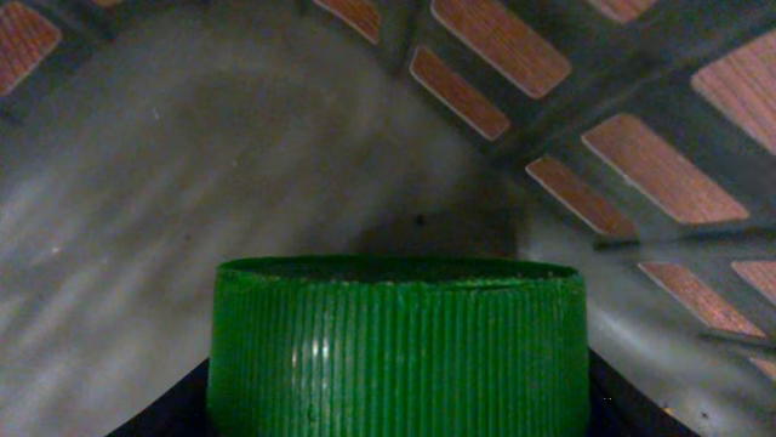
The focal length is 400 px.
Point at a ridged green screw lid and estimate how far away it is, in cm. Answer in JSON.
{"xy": [372, 346], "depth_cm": 5.3}
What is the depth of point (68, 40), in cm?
9.1
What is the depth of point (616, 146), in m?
0.065
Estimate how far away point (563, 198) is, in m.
0.090
